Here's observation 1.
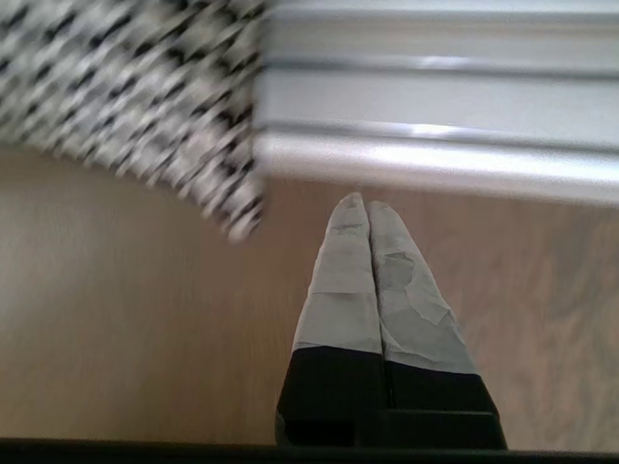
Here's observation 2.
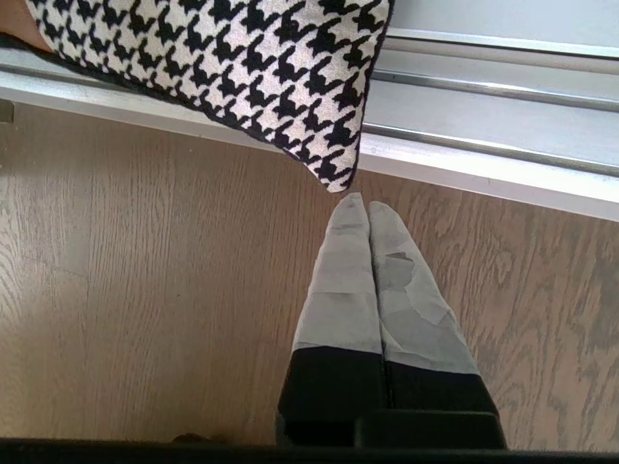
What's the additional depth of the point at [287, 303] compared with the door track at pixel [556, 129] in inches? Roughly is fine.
7
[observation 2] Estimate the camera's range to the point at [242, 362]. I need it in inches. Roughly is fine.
19
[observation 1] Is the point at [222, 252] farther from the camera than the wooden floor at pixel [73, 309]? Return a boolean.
False
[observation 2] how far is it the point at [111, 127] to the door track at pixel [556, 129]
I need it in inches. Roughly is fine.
18
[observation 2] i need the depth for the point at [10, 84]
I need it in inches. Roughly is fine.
18
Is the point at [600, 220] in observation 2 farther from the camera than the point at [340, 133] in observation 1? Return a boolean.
True
